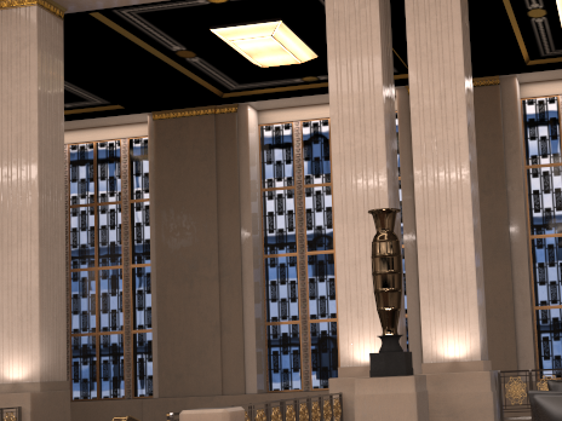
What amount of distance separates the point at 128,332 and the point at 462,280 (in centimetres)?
1083

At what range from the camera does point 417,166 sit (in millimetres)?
13023

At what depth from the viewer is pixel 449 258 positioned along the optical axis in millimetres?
12747

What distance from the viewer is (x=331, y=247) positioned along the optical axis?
2092cm

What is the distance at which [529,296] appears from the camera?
18987 millimetres

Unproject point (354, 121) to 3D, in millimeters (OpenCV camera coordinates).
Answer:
(921, -1112, 13360)

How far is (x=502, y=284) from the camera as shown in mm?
19098

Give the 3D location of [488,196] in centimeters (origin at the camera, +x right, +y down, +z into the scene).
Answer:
(382, -26, 1939)

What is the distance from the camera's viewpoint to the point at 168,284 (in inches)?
834

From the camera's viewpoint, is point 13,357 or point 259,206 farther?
point 259,206

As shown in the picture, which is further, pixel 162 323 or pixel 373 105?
pixel 162 323

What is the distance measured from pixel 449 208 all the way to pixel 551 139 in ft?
25.4

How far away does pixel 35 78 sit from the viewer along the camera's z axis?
1488 cm

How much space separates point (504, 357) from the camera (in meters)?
18.9

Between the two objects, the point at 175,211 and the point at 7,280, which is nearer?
the point at 7,280

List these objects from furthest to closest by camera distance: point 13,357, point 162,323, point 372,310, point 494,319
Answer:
point 162,323, point 494,319, point 13,357, point 372,310

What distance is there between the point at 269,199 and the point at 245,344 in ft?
9.73

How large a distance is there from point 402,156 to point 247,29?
462 centimetres

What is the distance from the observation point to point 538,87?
20.0 metres

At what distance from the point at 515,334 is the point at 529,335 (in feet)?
0.86

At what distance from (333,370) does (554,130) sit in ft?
20.5

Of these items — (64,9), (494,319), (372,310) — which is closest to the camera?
(372,310)

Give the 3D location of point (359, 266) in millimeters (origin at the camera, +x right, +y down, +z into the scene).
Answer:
(963, 694, 13087)
